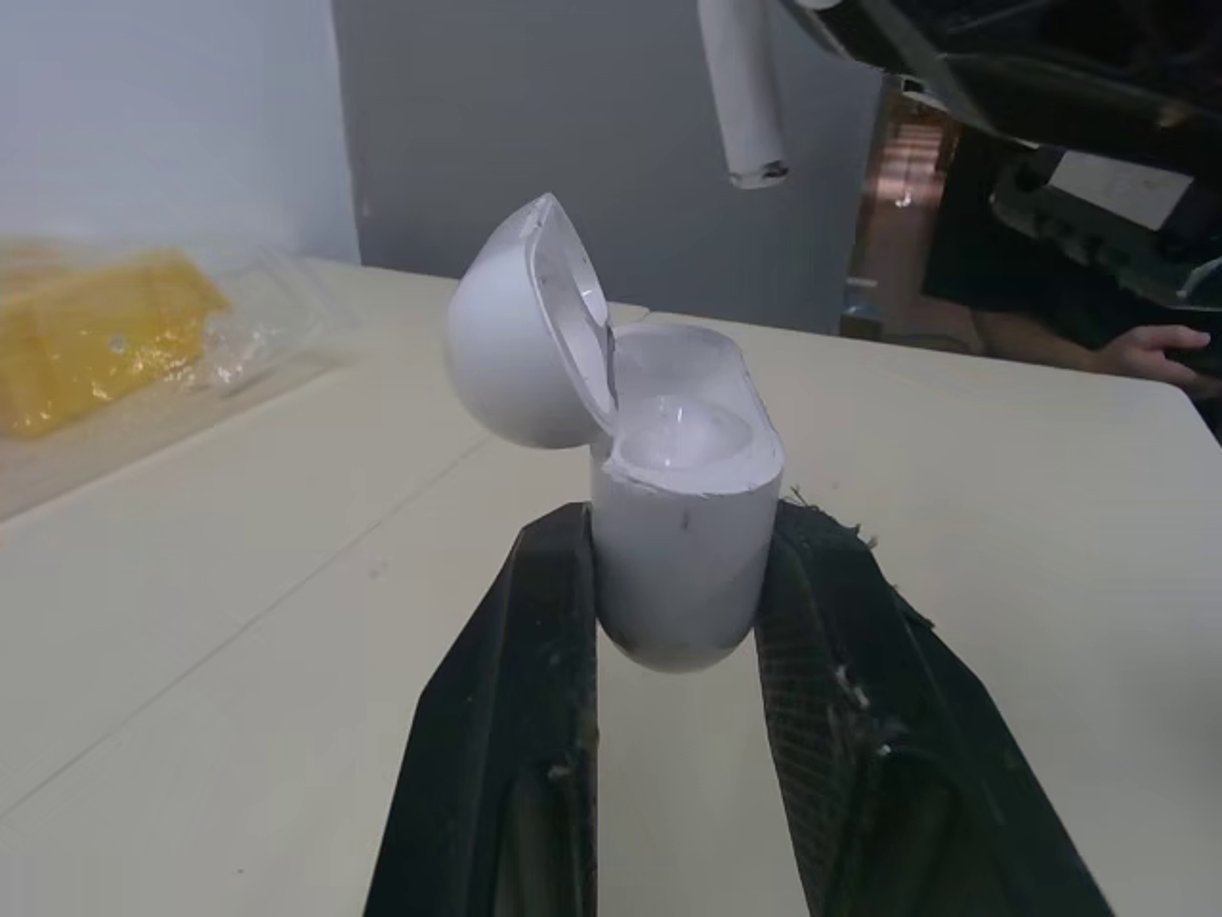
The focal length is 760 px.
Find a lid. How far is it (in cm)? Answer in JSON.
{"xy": [527, 329], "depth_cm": 7.2}
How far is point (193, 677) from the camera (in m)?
0.250
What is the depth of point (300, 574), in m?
0.301
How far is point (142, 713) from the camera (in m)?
0.235
